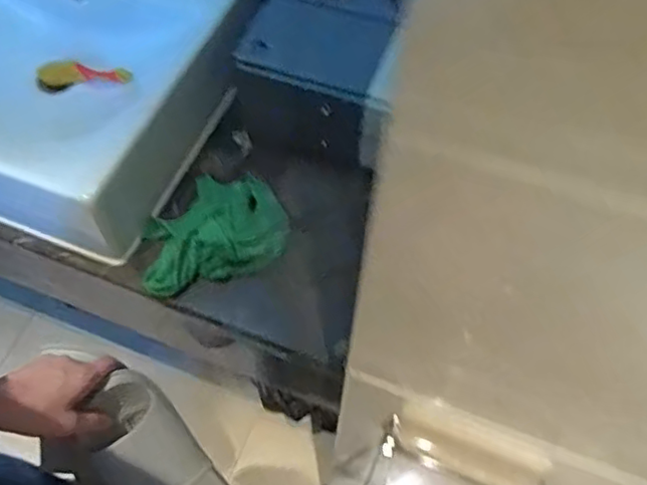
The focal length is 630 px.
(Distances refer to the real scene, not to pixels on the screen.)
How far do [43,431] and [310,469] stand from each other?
0.80 m

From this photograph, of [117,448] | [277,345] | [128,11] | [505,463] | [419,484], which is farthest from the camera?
[419,484]

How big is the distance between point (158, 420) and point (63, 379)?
10.8 centimetres

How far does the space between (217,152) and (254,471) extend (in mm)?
711

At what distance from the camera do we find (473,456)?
54.1 cm

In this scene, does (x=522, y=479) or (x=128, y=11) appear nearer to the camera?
(x=522, y=479)

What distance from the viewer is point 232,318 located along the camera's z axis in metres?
0.72

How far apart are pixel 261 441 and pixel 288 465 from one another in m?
0.07

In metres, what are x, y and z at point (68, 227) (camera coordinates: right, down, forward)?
(-0.385, -0.022, 0.928)

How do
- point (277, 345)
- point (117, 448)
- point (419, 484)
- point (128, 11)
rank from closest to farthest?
point (117, 448) → point (277, 345) → point (128, 11) → point (419, 484)

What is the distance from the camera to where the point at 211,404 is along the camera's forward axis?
1286mm

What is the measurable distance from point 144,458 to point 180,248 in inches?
9.59

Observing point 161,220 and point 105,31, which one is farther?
point 105,31

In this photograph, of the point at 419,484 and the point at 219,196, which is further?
the point at 419,484

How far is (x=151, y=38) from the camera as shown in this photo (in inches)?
33.00

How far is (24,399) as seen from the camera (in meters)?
0.52

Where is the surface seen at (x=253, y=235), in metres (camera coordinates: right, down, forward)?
(-0.085, -0.008, 0.755)

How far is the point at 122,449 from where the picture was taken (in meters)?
0.59

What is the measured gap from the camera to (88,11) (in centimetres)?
84.1

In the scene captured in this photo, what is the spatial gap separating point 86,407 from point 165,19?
51.4cm

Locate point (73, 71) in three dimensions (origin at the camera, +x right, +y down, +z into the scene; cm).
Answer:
(-33.9, -23.1, 84.4)

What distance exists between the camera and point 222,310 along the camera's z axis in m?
0.72

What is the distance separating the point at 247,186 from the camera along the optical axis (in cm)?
78.7
